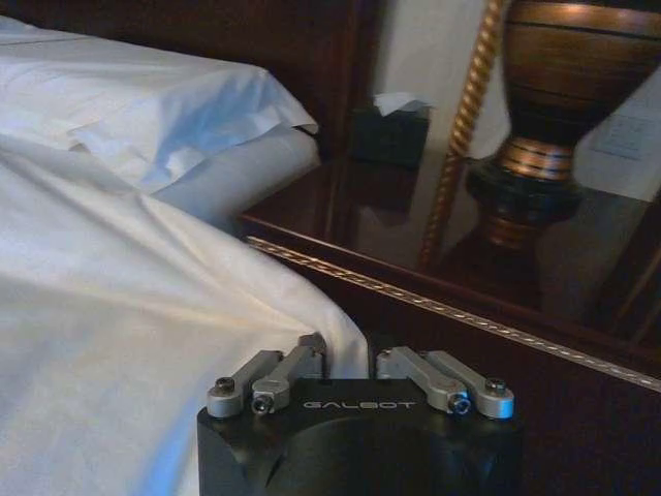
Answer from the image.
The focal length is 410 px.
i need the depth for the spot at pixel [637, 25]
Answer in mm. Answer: 393 millimetres.
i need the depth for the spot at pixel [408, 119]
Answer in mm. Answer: 640 millimetres.
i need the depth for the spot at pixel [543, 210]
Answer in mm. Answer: 540 millimetres.
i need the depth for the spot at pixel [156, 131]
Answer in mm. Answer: 518 millimetres.
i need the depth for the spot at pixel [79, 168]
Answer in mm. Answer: 553 millimetres.
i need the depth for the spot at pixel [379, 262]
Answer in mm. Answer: 434 millimetres.
